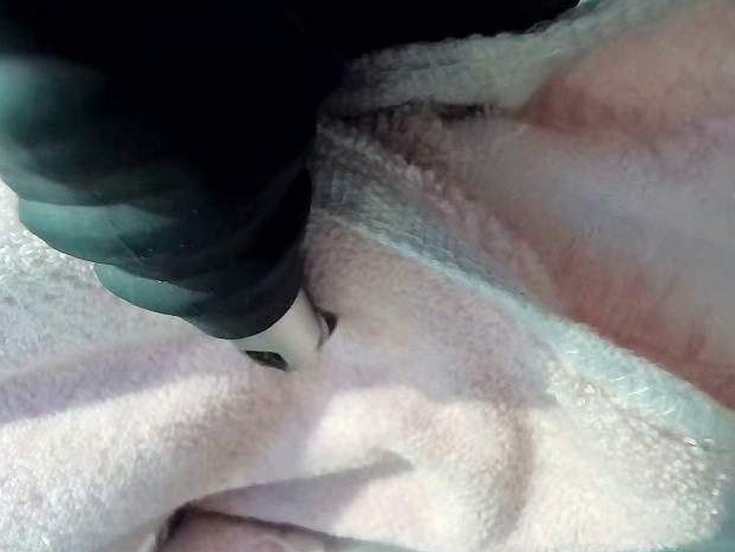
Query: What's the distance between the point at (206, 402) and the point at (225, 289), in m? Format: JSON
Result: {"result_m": 0.051}
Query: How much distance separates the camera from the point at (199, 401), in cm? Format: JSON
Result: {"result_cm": 9.5}
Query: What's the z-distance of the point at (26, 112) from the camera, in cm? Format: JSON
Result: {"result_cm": 3.9}
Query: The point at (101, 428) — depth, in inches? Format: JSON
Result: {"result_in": 3.6}
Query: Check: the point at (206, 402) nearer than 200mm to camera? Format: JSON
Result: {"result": true}
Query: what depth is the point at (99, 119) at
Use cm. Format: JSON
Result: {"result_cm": 4.2}
